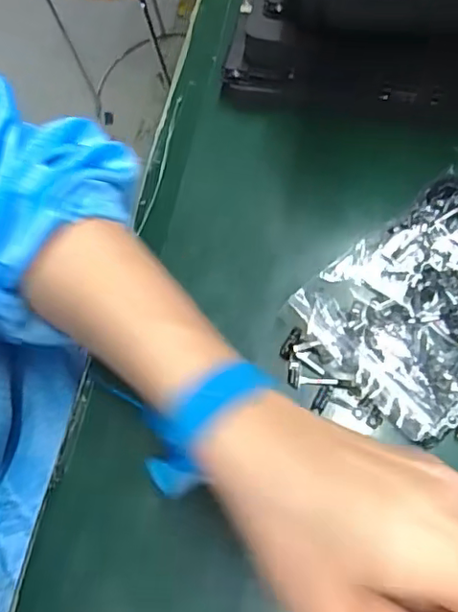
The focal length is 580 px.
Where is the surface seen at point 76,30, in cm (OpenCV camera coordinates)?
(-36.3, -65.5, 133.5)

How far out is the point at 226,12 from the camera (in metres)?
0.395

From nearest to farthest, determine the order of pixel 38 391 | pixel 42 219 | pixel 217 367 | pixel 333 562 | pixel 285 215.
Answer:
pixel 333 562 → pixel 217 367 → pixel 42 219 → pixel 285 215 → pixel 38 391

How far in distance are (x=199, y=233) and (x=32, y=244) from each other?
0.116 metres

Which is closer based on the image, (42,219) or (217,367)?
(217,367)

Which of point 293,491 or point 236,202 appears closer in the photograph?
point 293,491

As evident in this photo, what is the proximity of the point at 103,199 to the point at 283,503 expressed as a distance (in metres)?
0.177

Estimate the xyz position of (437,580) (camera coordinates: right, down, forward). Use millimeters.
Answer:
(68, 89, 196)

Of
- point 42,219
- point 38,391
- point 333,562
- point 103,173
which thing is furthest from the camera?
point 38,391

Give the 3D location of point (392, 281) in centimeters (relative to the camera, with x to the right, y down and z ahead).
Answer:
(9.3, -1.4, 32.6)

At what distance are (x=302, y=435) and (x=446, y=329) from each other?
13.3 cm

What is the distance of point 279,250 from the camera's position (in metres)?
0.347

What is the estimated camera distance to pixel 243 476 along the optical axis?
0.707 ft

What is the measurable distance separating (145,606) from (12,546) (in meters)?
0.159

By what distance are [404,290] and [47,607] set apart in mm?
246

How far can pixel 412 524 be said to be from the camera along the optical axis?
0.199 meters

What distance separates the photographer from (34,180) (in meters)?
0.269

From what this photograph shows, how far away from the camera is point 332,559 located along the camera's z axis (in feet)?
0.665

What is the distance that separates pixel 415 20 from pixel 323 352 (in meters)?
0.175

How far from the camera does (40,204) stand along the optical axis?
27.0cm

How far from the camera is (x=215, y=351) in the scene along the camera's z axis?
0.250 metres

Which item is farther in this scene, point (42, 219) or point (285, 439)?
point (42, 219)

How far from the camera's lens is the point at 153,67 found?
4.455 feet
